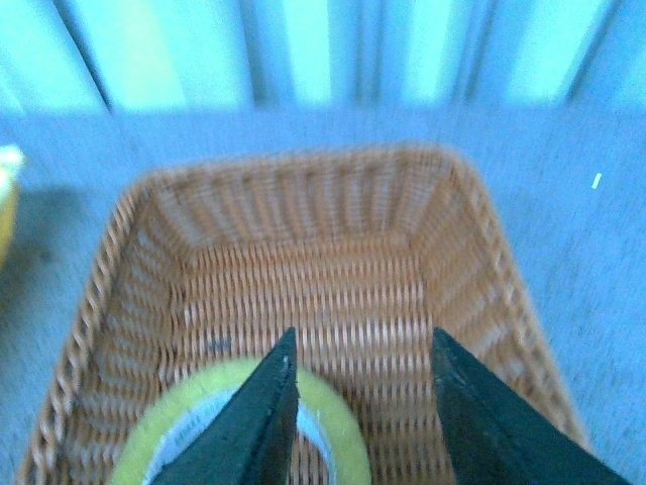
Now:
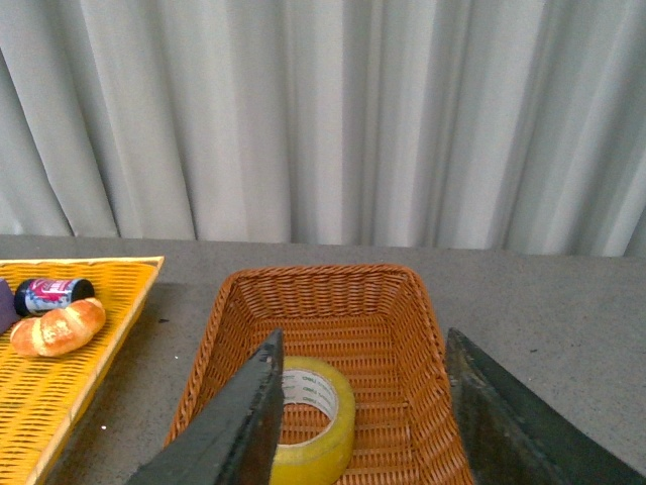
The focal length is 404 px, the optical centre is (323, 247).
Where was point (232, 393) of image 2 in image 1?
on the gripper
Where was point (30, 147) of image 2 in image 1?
out of view
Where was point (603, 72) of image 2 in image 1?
out of view
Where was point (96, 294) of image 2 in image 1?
out of view
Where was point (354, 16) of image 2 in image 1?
out of view
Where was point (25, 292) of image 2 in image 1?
out of view
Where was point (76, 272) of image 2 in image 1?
out of view
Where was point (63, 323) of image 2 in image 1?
out of view
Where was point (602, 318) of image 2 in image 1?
out of view
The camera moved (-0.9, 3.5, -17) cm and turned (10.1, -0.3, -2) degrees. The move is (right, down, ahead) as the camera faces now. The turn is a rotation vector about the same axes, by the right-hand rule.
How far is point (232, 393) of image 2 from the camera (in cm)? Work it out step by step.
In image 1: it moves with the camera, so can't triangulate
Estimated depth ≈ 7.5 cm
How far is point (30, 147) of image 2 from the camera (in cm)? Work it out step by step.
In image 1: out of view, so can't triangulate
Estimated depth ≈ 63.5 cm
